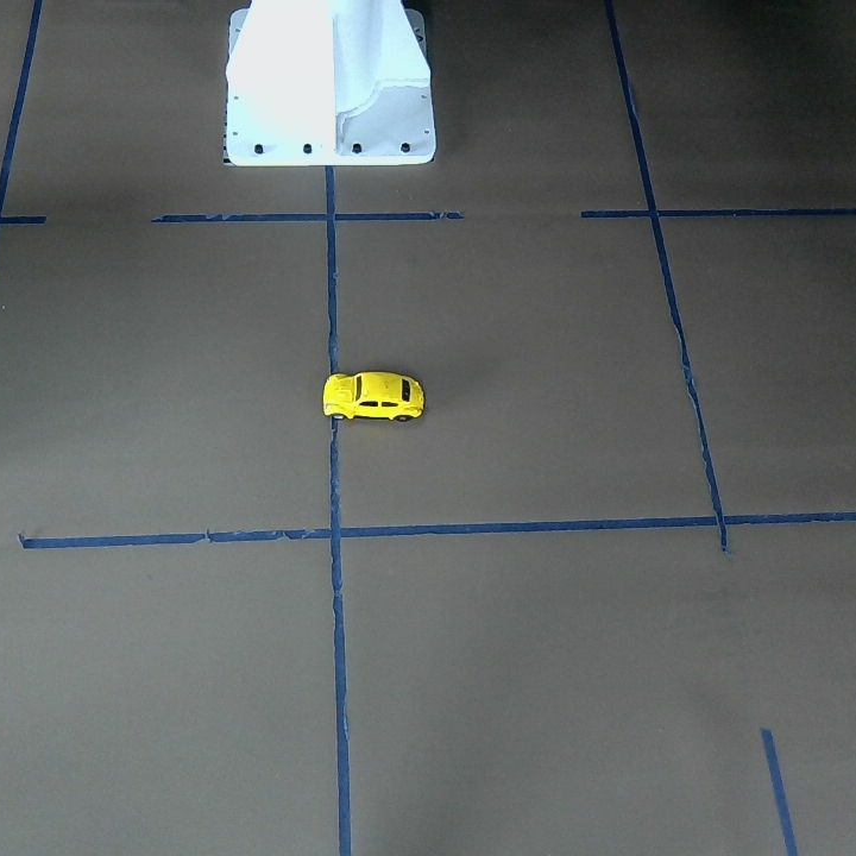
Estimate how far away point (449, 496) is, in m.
0.85
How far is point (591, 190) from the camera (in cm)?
102.5
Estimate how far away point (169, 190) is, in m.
1.01
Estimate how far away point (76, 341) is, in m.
0.91
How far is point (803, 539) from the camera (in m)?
0.85
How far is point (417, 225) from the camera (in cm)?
99.9
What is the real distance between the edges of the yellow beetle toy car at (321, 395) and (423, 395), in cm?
10.9
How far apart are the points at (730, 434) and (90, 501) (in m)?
0.68
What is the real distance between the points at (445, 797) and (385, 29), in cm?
85.5
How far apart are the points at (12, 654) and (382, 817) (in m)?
0.38
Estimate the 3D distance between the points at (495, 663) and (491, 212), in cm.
54.1
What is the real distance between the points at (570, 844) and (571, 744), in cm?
8.3
